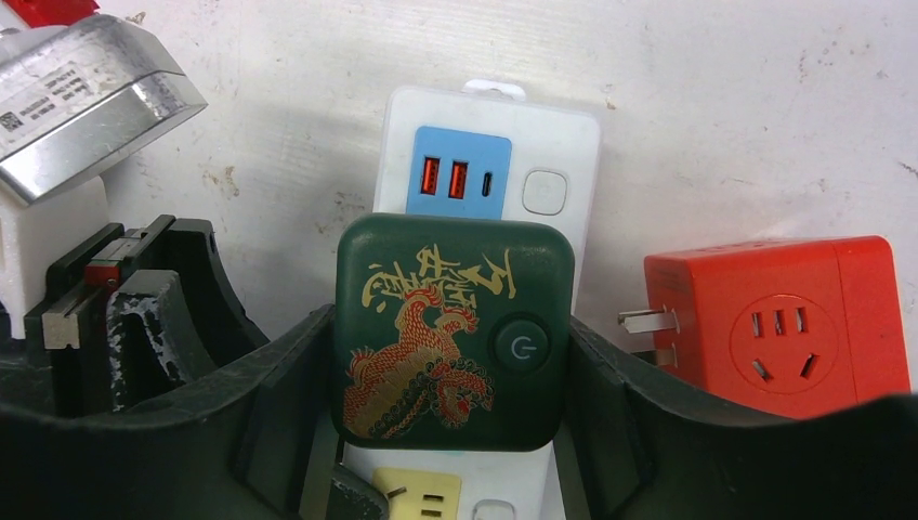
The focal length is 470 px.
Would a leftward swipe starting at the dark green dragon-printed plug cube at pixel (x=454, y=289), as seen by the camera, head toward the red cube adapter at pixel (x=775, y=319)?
no
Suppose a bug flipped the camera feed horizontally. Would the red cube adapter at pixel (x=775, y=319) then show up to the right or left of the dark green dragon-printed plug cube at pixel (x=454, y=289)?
left
